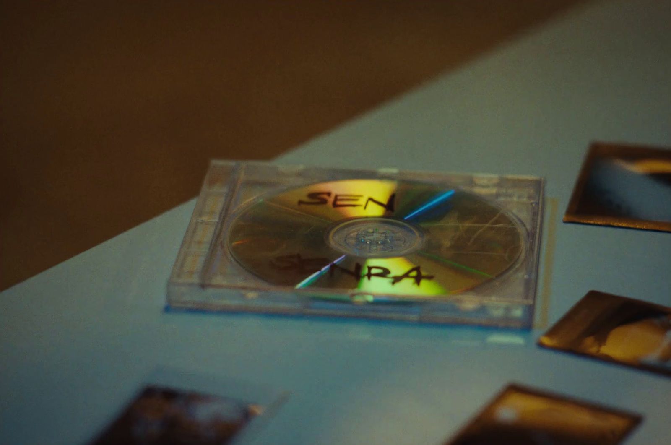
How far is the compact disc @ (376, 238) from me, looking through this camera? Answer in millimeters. Somewhere near 582 mm.
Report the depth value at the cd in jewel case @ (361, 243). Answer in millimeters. The camera is 577 mm from the cd in jewel case @ (361, 243).
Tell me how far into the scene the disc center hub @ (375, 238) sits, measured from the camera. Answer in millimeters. Roughly 581 mm from the viewpoint.
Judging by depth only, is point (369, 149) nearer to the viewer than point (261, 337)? no
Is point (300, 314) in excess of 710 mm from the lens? no
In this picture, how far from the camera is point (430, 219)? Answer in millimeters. It's about 590 mm away.
